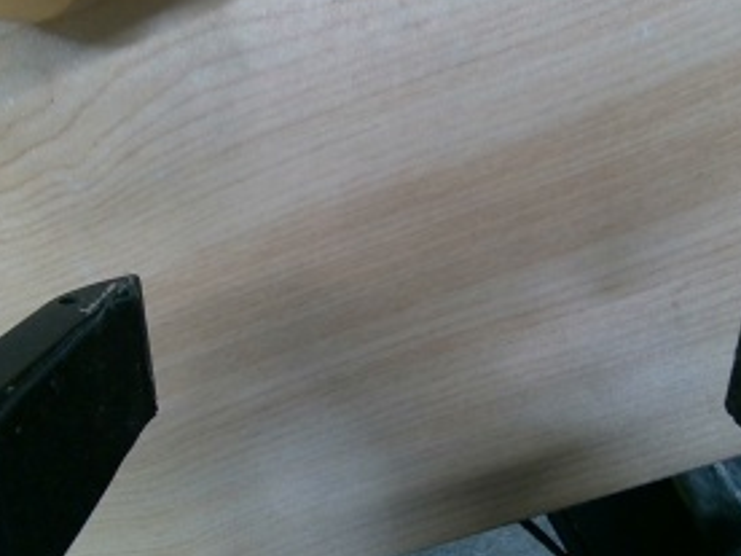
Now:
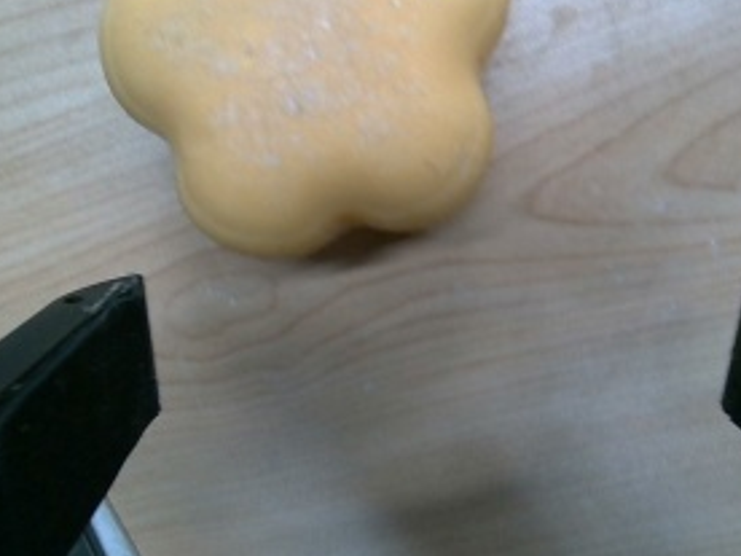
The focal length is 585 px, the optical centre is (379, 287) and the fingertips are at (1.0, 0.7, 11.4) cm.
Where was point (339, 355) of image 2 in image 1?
[127, 145]
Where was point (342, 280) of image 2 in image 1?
[109, 64]
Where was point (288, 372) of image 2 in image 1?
[79, 169]
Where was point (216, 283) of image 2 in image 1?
out of view
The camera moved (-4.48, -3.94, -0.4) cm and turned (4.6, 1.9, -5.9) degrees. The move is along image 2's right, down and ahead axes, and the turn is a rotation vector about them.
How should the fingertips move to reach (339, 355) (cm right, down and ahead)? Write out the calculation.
In image 1: (127, 145)
Lens distortion: small
With the camera's turn undone = (127, 145) rotated by (-4.6, -1.9, 5.9) degrees = (122, 166)
Shift in x = 122 - 339 = -217 px
Pixels from centre = 122 - 379 = -257 px
Depth = (focal length · move right - pixels from centre · move ahead) / shift = (585 · (-4.48) - (-257) · (-0.4)) / (-217) = (-2620.8 - 102.8) / (-217) = -2723.6 / (-217) = 12.6 cm
Right of the camera = (x - centre x) · depth / focal length = (339 - 379) · 12.6 / 585 = -0.9 cm
Down from the camera = (y - centre y) · depth / focal length = (355 - 287) · 12.6 / 585 = 1.5 cm
From the fingertips = (right, down, depth) - fingertips = (-0.9, 1.5, 12.6) - (1.0, 0.7, 11.4) = (-1.9, 0.8, 1.2) cm
Between the fingers? maybe
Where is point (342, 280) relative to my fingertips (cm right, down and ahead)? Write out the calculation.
In image 1: (109, 64)
Lens distortion: small
With the camera's turn undone = (109, 64) rotated by (-4.6, -1.9, 5.9) degrees = (115, 86)
Shift in x = 115 - 342 = -227 px
Pixels from centre = 115 - 379 = -264 px
Depth = (focal length · move right - pixels from centre · move ahead) / shift = (585 · (-4.48) - (-264) · (-0.4)) / (-227) = (-2620.8 - 105.6) / (-227) = -2726.4 / (-227) = 12.0 cm
Right of the camera = (x - centre x) · depth / focal length = (342 - 379) · 12.0 / 585 = -0.8 cm
Down from the camera = (y - centre y) · depth / focal length = (280 - 287) · 12.0 / 585 = -0.1 cm
From the fingertips = (right, down, depth) - fingertips = (-0.8, -0.1, 12.0) - (1.0, 0.7, 11.4) = (-1.8, -0.8, 0.6) cm
Between the fingers? maybe
